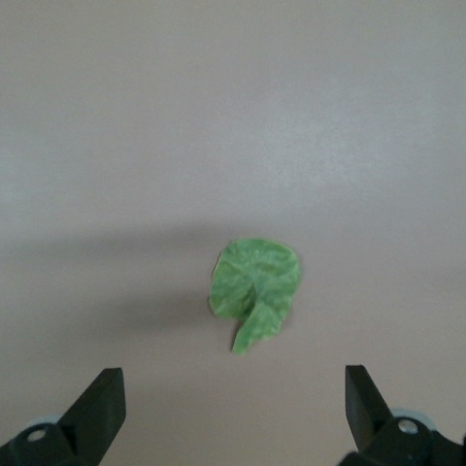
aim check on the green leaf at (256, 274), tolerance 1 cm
No

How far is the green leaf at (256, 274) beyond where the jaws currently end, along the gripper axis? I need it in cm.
Roughly 27.8 cm

